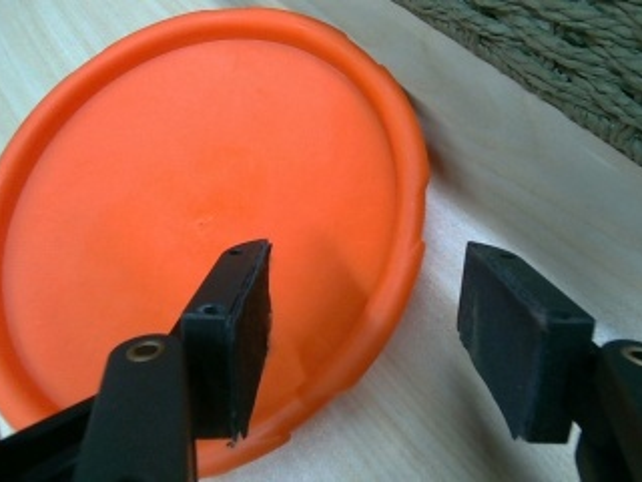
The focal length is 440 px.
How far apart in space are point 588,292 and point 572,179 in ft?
0.108

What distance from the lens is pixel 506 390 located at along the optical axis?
7.5 cm

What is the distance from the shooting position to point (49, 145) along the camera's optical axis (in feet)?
0.517

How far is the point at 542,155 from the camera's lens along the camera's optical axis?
130mm

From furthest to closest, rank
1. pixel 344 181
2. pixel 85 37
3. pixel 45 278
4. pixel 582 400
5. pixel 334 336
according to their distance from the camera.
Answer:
1. pixel 85 37
2. pixel 45 278
3. pixel 344 181
4. pixel 334 336
5. pixel 582 400

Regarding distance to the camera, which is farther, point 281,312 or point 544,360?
point 281,312

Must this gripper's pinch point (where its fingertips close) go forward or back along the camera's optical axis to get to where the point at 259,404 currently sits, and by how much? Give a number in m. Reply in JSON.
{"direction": "back", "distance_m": 0.021}

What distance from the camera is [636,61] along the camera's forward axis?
9.9 cm

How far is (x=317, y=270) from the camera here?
4.33 inches

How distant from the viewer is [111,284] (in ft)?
0.429

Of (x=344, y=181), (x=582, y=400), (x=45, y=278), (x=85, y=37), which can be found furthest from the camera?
(x=85, y=37)

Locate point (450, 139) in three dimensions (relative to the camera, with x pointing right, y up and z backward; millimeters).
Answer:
(41, 32, -139)

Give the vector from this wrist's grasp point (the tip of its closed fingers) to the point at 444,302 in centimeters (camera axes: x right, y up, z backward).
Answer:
(2.6, -1.1, -1.1)

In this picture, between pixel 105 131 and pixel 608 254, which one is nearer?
pixel 608 254

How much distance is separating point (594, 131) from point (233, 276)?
0.370 ft

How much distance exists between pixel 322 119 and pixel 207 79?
51mm

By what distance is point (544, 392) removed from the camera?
0.067 metres

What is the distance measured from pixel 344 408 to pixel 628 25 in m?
0.115

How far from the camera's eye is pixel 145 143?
0.152 meters

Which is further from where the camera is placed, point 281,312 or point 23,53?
point 23,53

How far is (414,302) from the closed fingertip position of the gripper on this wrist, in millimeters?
24

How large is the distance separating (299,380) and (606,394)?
5.6 centimetres

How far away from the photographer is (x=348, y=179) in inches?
4.57

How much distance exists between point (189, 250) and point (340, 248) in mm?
51

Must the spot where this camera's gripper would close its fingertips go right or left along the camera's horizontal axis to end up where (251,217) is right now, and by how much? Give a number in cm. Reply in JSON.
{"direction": "left", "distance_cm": 3.0}

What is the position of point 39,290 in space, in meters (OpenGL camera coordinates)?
(-0.092, -0.016, -0.142)

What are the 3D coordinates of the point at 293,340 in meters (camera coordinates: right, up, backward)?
(-0.006, -0.023, -0.101)
